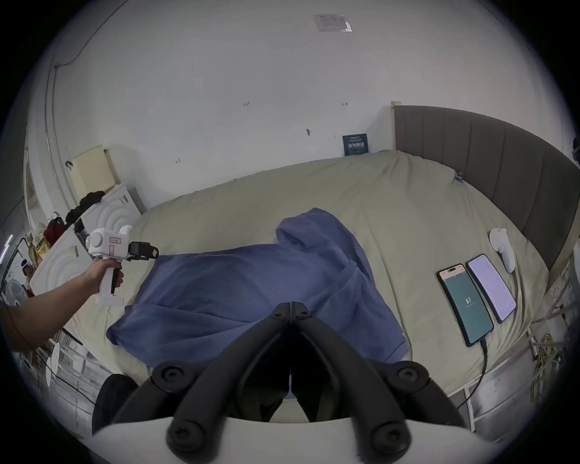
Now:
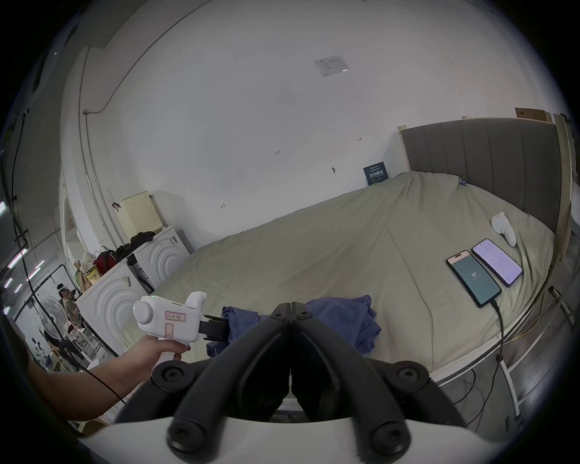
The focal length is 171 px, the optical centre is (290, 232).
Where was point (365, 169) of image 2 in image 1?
[344, 137]
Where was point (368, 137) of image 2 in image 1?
[355, 104]
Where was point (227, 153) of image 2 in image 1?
[189, 101]
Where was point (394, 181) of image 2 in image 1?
[375, 157]
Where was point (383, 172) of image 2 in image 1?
[363, 145]
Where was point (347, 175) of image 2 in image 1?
[323, 141]
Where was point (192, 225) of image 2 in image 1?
[145, 182]
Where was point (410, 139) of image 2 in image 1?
[403, 117]
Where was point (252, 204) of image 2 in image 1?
[210, 161]
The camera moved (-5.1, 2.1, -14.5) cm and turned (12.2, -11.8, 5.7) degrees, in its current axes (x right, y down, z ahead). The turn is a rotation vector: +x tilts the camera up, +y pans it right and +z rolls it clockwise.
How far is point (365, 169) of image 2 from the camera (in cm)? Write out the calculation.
Same point in image 1: (344, 137)
Lens distortion: too large to triangulate
Depth ≈ 117.6 cm
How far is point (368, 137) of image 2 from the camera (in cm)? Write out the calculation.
Same point in image 1: (355, 104)
Lens distortion: too large to triangulate
Depth ≈ 107.3 cm
